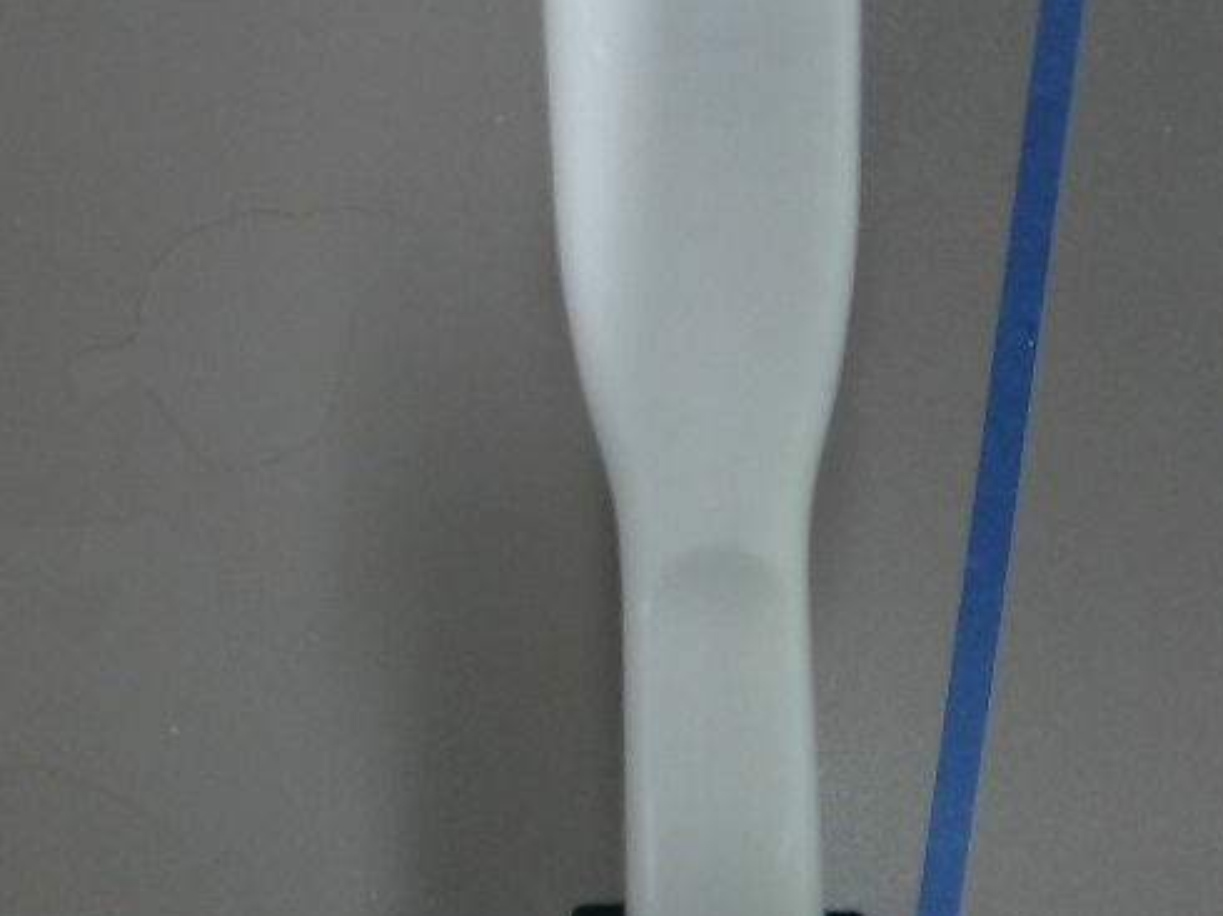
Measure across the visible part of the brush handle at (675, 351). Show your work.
True span ≈ 3.5 cm
Edge pixels: (578, 353), (840, 349)
Apparent span = √((840 − 578)² + (353 − 349)²) = 262 px
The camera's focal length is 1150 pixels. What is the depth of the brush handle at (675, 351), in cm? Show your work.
Distance = focal length × true span / apparent span = 1150 × 3.5 / 262 = 15.4 cm
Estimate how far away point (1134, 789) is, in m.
0.28
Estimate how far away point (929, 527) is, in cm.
28.3
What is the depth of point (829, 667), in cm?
28.7
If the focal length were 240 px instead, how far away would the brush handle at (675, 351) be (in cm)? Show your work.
Distance = focal length × true span / apparent span = 240 × 3.5 / 262 = 3.2 cm
